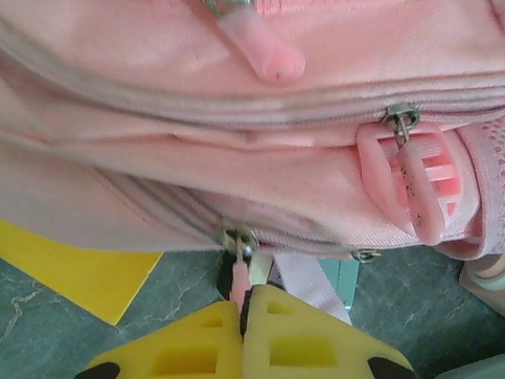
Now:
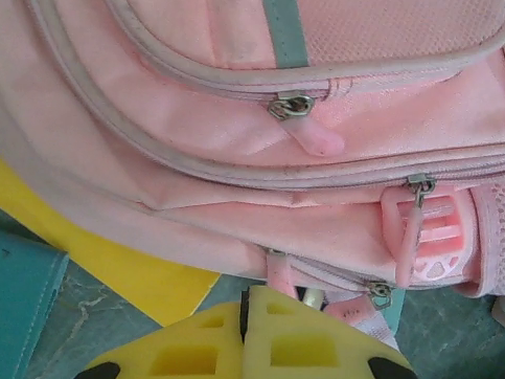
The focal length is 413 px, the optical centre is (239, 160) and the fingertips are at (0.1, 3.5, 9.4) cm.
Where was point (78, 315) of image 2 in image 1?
[12, 312]
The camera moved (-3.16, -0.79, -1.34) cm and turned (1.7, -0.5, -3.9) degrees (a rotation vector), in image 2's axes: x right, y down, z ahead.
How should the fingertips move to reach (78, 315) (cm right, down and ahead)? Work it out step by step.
In image 1: (12, 312)
Lens distortion: small
With the camera's turn undone = (12, 312) rotated by (-1.7, 0.5, 3.9) degrees = (4, 309)
Disparity in x = 4 - 78 = -74 px
Pixels from centre = 4 - 239 = -235 px
Depth = (focal length * move right - pixels from centre * move ahead) / disparity = (413 * (-3.16) - (-235) * (-1.34)) / (-74) = (-1305.08 - 314.9) / (-74) = -1619.98 / (-74) = 21.9 cm
Right of the camera = (x - centre x) * depth / focal length = (78 - 239) * 21.9 / 413 = -8.5 cm
Down from the camera = (y - centre y) * depth / focal length = (315 - 160) * 21.9 / 413 = 8.2 cm
From the fingertips = (right, down, depth) - fingertips = (-8.5, 8.2, 21.9) - (0.1, 3.5, 9.4) = (-8.6, 4.7, 12.5) cm
Between the fingers? no
